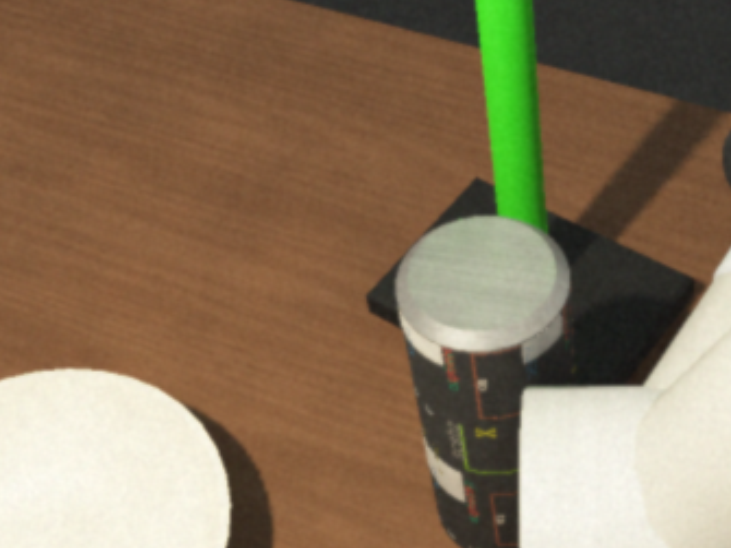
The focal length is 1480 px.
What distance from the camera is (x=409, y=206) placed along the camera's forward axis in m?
0.650

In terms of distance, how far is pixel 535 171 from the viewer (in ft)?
1.753

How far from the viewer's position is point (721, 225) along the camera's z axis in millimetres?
619

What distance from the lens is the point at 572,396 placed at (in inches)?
16.09

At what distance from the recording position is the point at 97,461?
1.877 feet

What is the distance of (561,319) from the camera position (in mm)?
441
